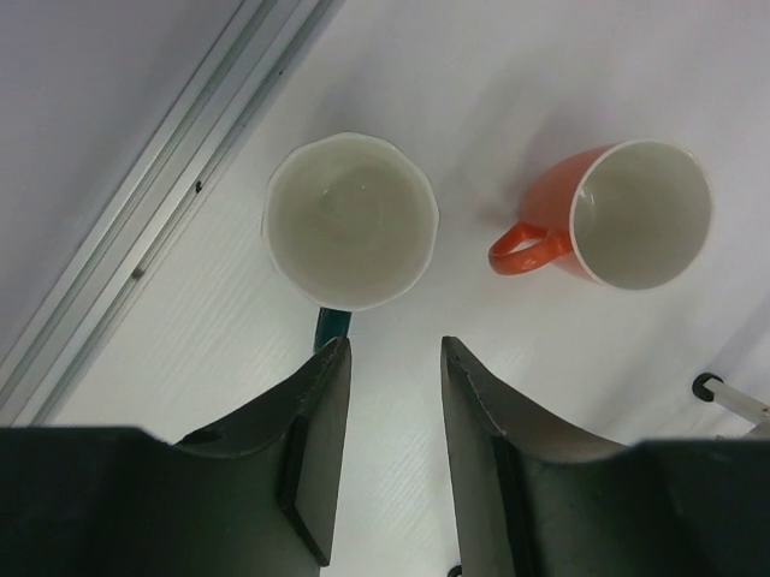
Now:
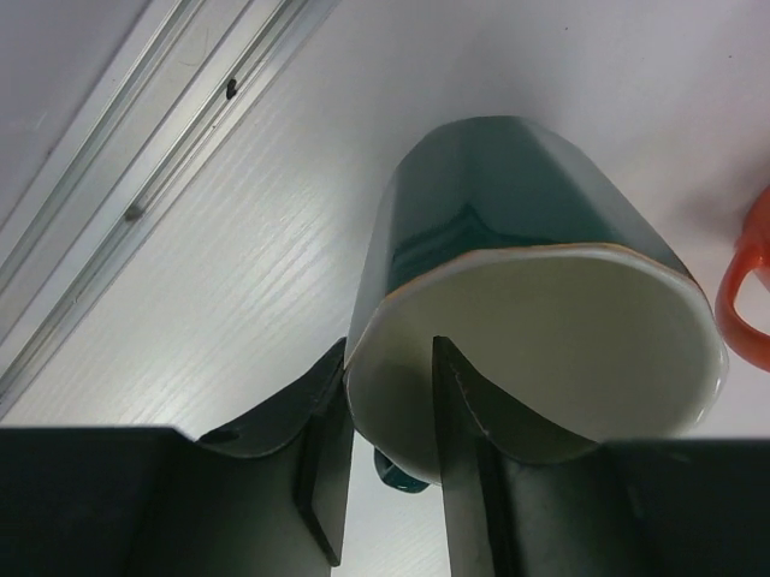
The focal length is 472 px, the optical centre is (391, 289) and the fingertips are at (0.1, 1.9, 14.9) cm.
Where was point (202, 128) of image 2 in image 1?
[181, 212]
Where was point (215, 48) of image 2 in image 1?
[186, 167]
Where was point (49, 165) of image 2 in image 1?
[81, 251]
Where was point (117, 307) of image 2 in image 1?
[128, 335]
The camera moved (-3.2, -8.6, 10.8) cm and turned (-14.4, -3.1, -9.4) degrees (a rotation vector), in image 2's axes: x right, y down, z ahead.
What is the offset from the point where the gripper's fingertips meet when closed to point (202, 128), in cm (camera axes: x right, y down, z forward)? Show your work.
Same point in image 1: (181, 212)
Lens distortion: small
Without the rotation = (181, 212) rotated by (14.4, 3.1, 9.4) degrees = (221, 51)
Parallax in y = 51 - 128 = -77 px
Pixels from centre = 51 - 289 = -238 px
Depth = (focal length × move down - pixels from centre × move ahead) / parallax = (472 × (-8.6) - (-238) × 10.8) / (-77) = (-4059.2 - (-2570.4)) / (-77) = -1488.8 / (-77) = 19.3 cm
Right of the camera = (x - centre x) × depth / focal length = (202 - 391) × 19.3 / 472 = -7.7 cm
Down from the camera = (y - centre y) × depth / focal length = (128 - 289) × 19.3 / 472 = -6.6 cm
From the fingertips = (right, down, depth) - fingertips = (-7.7, -6.6, 19.3) - (0.1, 1.9, 14.9) = (-7.8, -8.5, 4.4) cm
Between the fingers? no
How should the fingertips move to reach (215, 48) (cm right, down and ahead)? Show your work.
Same point in image 1: (186, 167)
Lens distortion: small
Without the rotation = (186, 167) rotated by (14.4, 3.1, 9.4) degrees = (229, -1)
Parallax in y = -1 - 48 = -49 px
Pixels from centre = -1 - 289 = -290 px
Depth = (focal length × move down - pixels from centre × move ahead) / parallax = (472 × (-8.6) - (-290) × 10.8) / (-49) = (-4059.2 - (-3132)) / (-49) = -927.2 / (-49) = 18.9 cm
Right of the camera ≈ -7.2 cm
Down from the camera ≈ -9.7 cm
From the fingertips = (right, down, depth) - fingertips = (-7.2, -9.7, 18.9) - (0.1, 1.9, 14.9) = (-7.3, -11.6, 4.0) cm
Between the fingers? no
